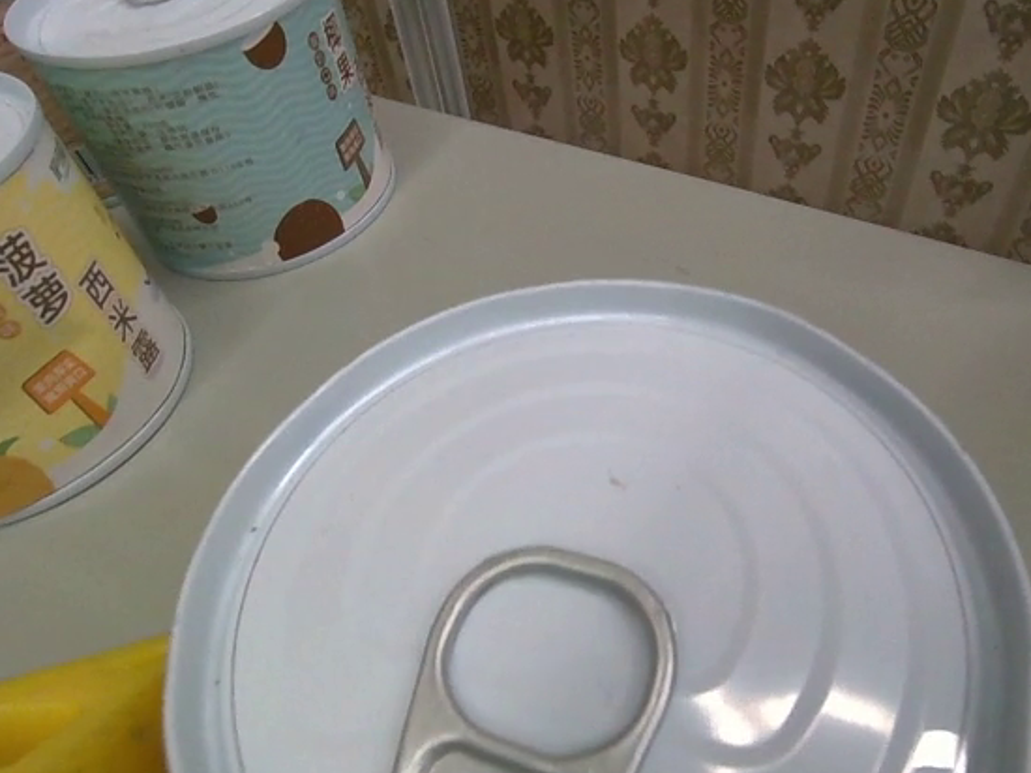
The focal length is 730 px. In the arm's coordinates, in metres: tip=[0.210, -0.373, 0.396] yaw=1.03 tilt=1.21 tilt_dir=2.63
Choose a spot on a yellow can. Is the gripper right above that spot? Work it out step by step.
Yellow can: pixel (75, 342)
Spot straight below the gripper: (586, 653)
Gap right in the picture ~ -0.100 m
Gap up in the picture ~ 0.065 m
Picture right, in the arm's axes = (cos(yaw), sin(yaw)) = (cos(1.03), sin(1.03)) = (0.515, 0.857)
Picture up, in the arm's axes = (-sin(yaw), cos(yaw)) = (-0.857, 0.515)
Move = gap right * picture right + gap up * picture up = -0.100 * (0.515, 0.857) + 0.065 * (-0.857, 0.515) = (-0.107, -0.052) m
New position = tip + move = (0.210, -0.373) + (-0.107, -0.052) = (0.103, -0.425) m
Length of the move = sqrt((-0.107)**2 + (-0.052)**2) = 0.119 m
Lined up (within 0.02 m)? 0.119 >= 0.02, so no
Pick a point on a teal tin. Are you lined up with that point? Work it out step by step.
Teal tin: pixel (197, 55)
Spot straight below the gripper: (586, 653)
Gap right in the picture ~ -0.078 m
Gap up in the picture ~ 0.118 m
Picture right, in the arm's axes = (cos(yaw), sin(yaw)) = (cos(1.03), sin(1.03)) = (0.515, 0.857)
Picture up, in the arm's axes = (-sin(yaw), cos(yaw)) = (-0.857, 0.515)
Move = gap right * picture right + gap up * picture up = -0.078 * (0.515, 0.857) + 0.118 * (-0.857, 0.515) = (-0.141, -0.006) m
New position = tip + move = (0.210, -0.373) + (-0.141, -0.006) = (0.069, -0.379) m
Length of the move = sqrt((-0.141)**2 + (-0.006)**2) = 0.141 m
Lined up (within 0.02 m)? 0.141 >= 0.02, so no
